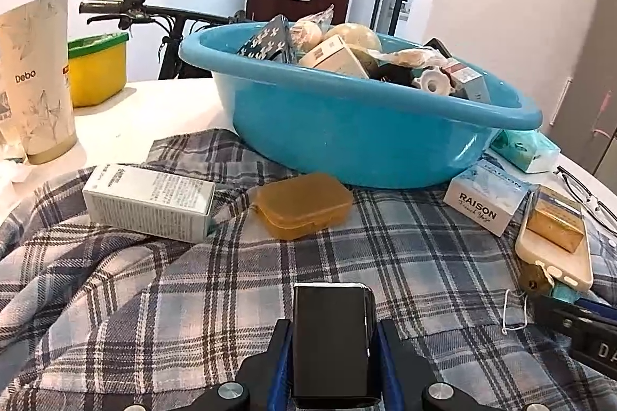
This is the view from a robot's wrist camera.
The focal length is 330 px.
With 12 o'clock as straight ahead, which is closer to the direction of the plaid cloth at column 79, row 320 for a viewer in front of the camera looking back at it: 9 o'clock or 3 o'clock? Answer in JSON.
Answer: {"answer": "3 o'clock"}
Suppose two grippers wait at opposite side edges of the image. Which one, right or left, has the longer reach to the yellow tub at column 96, row 60? Answer in JSON.
Answer: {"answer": "right"}
